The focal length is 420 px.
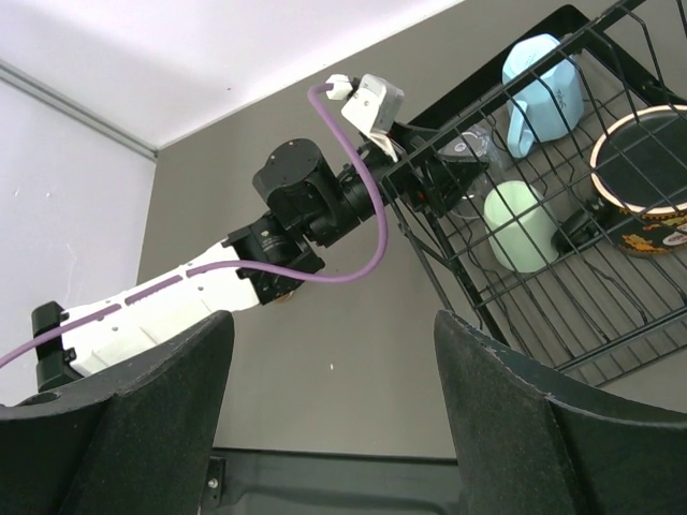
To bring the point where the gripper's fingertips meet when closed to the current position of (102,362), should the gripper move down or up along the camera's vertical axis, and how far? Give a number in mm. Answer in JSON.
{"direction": "down", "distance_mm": 75}

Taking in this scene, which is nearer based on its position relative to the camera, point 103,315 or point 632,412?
point 632,412

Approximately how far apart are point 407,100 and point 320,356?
1.454ft

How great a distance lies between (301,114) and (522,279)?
55.7 cm

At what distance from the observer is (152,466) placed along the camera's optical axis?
8.4 cm

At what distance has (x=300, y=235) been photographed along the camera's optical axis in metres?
0.420

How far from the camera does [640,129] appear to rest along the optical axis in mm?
371

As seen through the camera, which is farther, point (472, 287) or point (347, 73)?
point (347, 73)

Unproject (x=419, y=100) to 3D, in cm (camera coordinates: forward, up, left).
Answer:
(68.7, 26.4, -12.4)

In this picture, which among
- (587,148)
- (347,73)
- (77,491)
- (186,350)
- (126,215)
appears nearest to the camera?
(77,491)

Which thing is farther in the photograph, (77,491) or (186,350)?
(186,350)

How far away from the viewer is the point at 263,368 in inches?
27.52

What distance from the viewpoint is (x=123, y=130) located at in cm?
105.9

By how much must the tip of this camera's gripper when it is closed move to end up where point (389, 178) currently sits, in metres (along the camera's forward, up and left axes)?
(0.250, 0.098, -0.047)

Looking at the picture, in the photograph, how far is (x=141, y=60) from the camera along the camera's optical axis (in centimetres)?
85.7

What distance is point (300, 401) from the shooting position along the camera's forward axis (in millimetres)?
643

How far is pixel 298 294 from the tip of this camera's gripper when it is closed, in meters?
0.560

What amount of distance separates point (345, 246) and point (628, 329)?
397 millimetres

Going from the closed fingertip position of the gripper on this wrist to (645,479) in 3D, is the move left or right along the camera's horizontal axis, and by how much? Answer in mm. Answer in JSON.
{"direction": "right", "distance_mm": 42}

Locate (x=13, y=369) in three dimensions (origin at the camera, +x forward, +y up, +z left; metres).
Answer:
(0.800, -0.209, 0.636)

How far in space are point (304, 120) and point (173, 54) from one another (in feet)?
0.993

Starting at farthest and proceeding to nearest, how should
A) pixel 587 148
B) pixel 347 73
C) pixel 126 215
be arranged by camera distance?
pixel 126 215 > pixel 347 73 > pixel 587 148

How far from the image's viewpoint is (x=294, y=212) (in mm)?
399

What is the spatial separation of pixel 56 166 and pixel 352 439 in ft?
2.857

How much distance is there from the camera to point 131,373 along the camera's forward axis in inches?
3.47

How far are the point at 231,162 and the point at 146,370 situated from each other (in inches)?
34.89

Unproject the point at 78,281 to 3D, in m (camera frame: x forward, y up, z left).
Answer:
(0.929, -0.046, 0.590)
